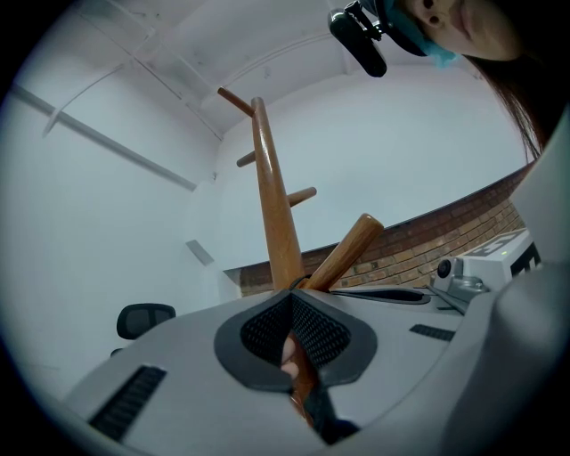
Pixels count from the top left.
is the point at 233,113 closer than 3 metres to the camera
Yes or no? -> yes
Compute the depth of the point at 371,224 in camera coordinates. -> 8.9 centimetres
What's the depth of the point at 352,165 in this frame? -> 70.9 centimetres
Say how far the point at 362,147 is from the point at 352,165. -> 15.8 centimetres
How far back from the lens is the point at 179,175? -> 84.1 centimetres
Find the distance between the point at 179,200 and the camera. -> 81.2 centimetres
